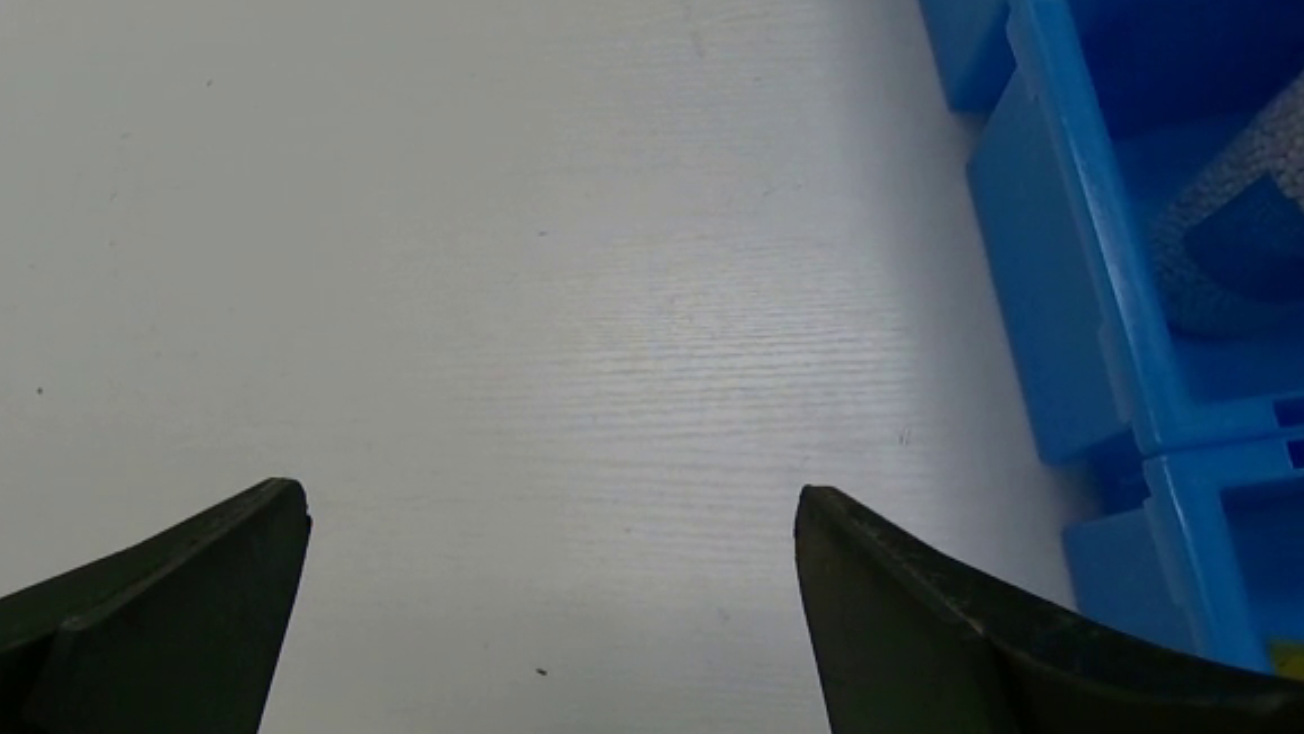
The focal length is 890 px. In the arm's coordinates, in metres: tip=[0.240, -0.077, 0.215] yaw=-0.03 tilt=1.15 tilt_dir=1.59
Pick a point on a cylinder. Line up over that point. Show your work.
Cylinder: pixel (1237, 239)
Spot straight below the gripper: (621, 582)
Gap right in the picture ≈ 0.205 m
Gap up in the picture ≈ 0.103 m
Picture right, in the arm's axes = (cos(yaw), sin(yaw)) = (cos(-0.03), sin(-0.03)) = (1.000, -0.030)
Picture up, in the arm's axes = (-sin(yaw), cos(yaw)) = (0.030, 1.000)
Move = gap right × picture right + gap up × picture up = 0.205 × (1.000, -0.030) + 0.103 × (0.030, 1.000) = (0.208, 0.097) m
Goal = tip + move = (0.240, -0.077) + (0.208, 0.097) = (0.448, 0.020) m
Length of the move = √(0.208² + 0.097²) = 0.230 m
Lined up to begin with (within 0.02 m)? 0.230 ≥ 0.02, so no
